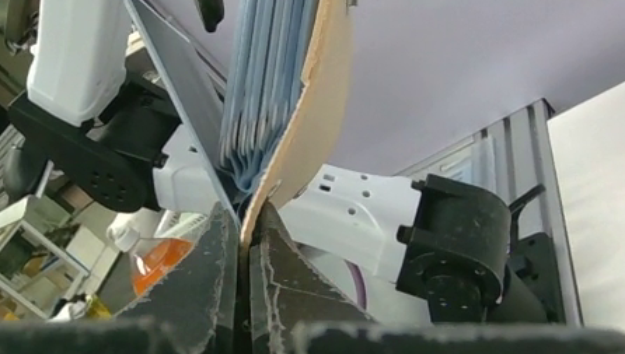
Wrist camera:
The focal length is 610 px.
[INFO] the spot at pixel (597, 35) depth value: 65 centimetres
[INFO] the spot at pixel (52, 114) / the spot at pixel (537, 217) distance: 44 centimetres
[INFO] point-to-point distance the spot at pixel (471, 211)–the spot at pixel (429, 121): 35 centimetres
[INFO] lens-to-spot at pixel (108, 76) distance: 42 centimetres
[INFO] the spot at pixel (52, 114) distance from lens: 43 centimetres
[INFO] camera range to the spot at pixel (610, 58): 67 centimetres
